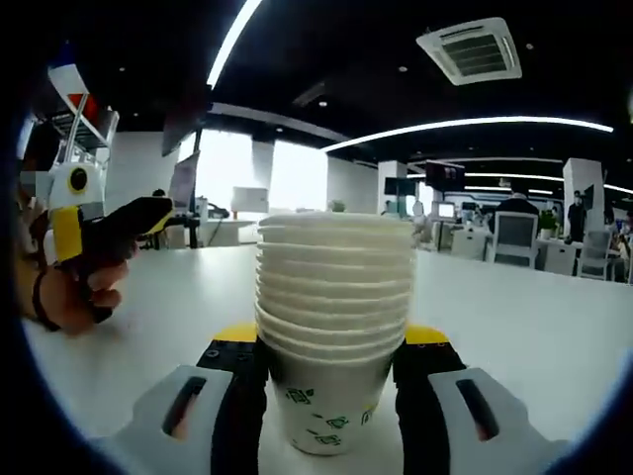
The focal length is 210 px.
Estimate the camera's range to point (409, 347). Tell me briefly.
Roughly 7.8 centimetres from the viewpoint.
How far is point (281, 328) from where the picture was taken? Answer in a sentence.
Its depth is about 7.0 centimetres.
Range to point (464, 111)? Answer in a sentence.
I'd say 272.3 centimetres.
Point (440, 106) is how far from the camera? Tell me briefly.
Approximately 284.1 centimetres.
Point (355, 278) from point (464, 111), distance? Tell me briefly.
Looks like 417.4 centimetres.
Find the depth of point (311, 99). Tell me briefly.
Around 334.1 centimetres.
